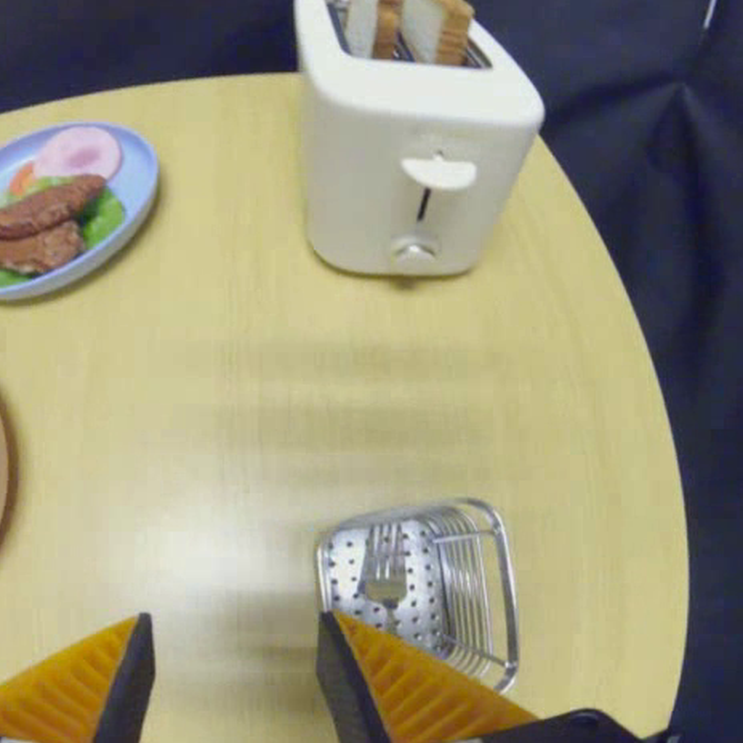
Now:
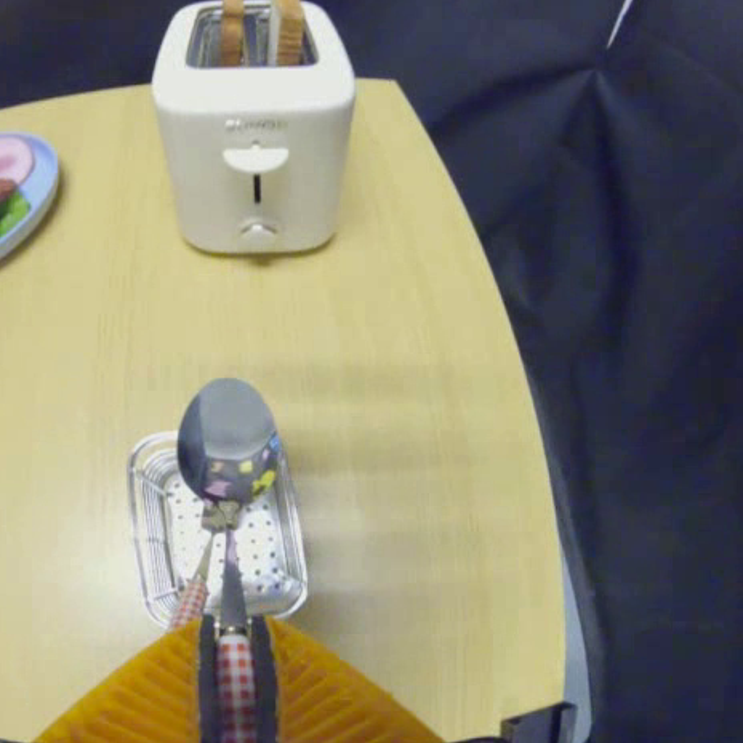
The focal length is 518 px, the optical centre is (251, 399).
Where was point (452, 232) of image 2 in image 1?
[583, 255]
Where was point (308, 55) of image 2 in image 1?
[476, 56]
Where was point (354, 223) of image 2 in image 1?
[496, 243]
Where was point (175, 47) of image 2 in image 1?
[320, 34]
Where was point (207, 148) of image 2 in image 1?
[379, 155]
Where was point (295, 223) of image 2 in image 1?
[453, 244]
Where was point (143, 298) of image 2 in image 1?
[273, 320]
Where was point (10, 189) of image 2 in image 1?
[98, 187]
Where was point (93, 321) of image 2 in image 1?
[216, 344]
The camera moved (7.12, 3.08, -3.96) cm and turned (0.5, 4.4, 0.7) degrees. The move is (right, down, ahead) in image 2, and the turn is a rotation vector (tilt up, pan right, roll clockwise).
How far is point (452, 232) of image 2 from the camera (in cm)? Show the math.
Same point in image 1: (583, 255)
Lens distortion: too large to triangulate
Depth ≈ 41.4 cm
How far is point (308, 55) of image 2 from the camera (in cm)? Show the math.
Same point in image 1: (476, 56)
Lens distortion: too large to triangulate
Depth ≈ 26.6 cm
